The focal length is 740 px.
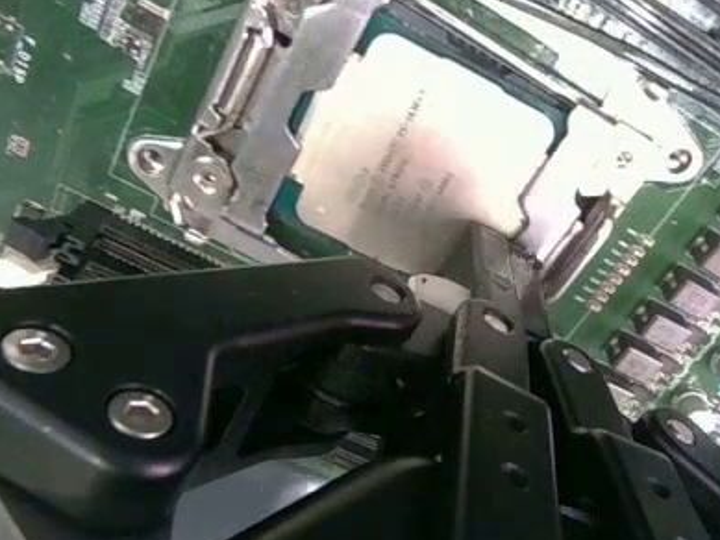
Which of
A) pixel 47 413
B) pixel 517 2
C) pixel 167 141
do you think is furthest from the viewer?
pixel 167 141

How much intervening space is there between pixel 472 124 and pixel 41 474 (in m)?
0.101

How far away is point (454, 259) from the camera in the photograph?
151 millimetres

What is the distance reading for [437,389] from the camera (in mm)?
106

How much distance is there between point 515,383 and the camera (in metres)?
0.106

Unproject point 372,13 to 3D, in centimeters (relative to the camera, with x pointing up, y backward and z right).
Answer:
(4.7, -13.7, 0.3)

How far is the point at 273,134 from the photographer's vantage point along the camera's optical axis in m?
0.148

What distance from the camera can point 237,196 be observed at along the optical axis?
0.511 feet

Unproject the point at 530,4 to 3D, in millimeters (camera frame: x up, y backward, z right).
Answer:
(49, -136, 32)

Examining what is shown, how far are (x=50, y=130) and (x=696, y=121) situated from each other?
133mm

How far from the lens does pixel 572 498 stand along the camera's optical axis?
98 millimetres

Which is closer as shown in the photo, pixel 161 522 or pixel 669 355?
pixel 161 522

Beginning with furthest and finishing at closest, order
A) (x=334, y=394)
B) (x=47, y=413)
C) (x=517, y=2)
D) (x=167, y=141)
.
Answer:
(x=167, y=141), (x=517, y=2), (x=334, y=394), (x=47, y=413)

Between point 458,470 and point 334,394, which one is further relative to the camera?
point 334,394

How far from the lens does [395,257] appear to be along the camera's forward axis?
0.522 feet

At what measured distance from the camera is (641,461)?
0.093m

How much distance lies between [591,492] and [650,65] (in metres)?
0.087

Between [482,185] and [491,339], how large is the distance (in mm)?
44

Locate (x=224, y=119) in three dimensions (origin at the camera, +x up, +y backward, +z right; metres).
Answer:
(0.030, -0.150, -0.026)

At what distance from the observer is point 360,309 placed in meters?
0.106

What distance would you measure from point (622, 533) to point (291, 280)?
0.055 meters

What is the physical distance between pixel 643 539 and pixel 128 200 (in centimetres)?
12.8

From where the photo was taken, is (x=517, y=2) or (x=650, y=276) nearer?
(x=517, y=2)
